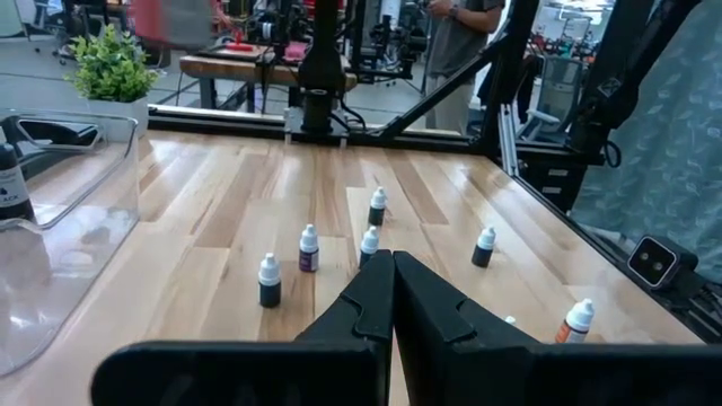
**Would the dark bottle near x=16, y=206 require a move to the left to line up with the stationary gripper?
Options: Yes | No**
No

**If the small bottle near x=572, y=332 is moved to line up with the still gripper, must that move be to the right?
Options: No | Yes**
No

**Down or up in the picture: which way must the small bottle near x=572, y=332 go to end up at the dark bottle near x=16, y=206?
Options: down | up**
up

